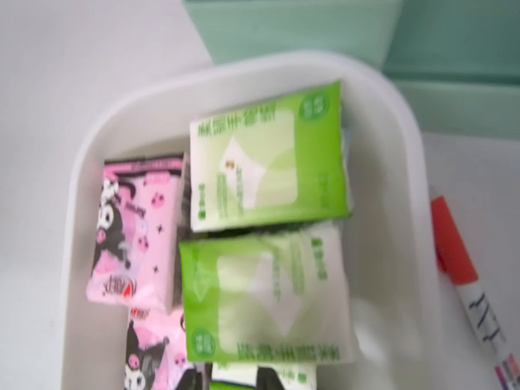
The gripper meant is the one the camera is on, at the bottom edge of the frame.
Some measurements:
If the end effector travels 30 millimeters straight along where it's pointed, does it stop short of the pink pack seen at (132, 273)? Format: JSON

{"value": true}

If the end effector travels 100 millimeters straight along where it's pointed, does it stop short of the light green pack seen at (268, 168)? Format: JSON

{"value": false}

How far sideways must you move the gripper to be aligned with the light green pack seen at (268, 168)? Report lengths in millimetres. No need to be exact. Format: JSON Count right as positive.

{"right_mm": 19}

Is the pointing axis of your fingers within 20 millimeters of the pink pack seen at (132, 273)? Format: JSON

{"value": false}

